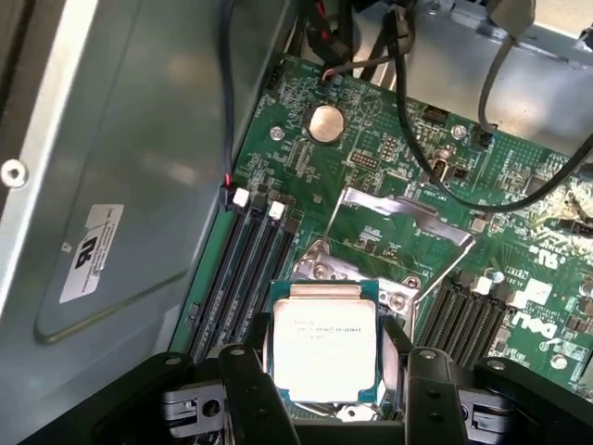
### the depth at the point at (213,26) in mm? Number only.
124

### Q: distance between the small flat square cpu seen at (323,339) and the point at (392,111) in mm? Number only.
133

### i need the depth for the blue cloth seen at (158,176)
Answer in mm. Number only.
No blue cloth visible

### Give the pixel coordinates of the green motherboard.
(372,139)

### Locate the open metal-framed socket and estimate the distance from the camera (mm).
(356,269), 196 mm

